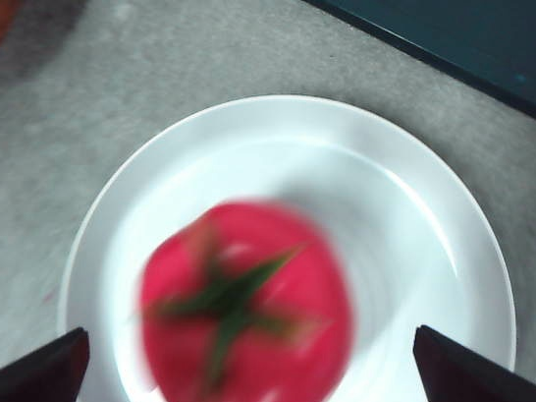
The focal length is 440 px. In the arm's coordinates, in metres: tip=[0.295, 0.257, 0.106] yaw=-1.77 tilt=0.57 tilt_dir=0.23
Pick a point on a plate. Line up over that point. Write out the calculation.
Plate: pixel (412, 240)
Where the gripper would land: (269, 335)
Offset right in the image ≈ 0.050 m
Offset up in the image ≈ 0.037 m
Image right, in the arm's axes = (cos(yaw), sin(yaw)) = (cos(-1.77), sin(-1.77)) = (-0.198, -0.980)
Image up, in the arm's axes = (-sin(yaw), cos(yaw)) = (0.980, -0.198)
Move = offset right · image right + offset up · image up = 0.050 · (-0.198, -0.980) + 0.037 · (0.980, -0.198) = (0.026, -0.056) m
Target = tip + move = (0.295, 0.257) + (0.026, -0.056) = (0.321, 0.201) m
Distance to move = √(0.026² + (-0.056)²) = 0.062 m
Lined up to begin with (within 0.02 m)? 0.062 ≥ 0.02, so no
